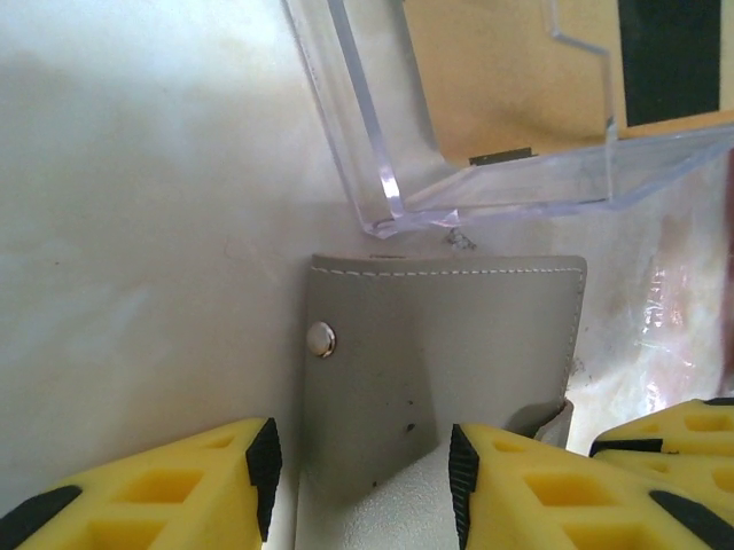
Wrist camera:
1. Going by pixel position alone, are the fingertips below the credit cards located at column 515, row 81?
yes
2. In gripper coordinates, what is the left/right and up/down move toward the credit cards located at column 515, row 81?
29 millimeters to the right; 68 millimeters up
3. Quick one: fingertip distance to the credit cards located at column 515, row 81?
78 millimeters
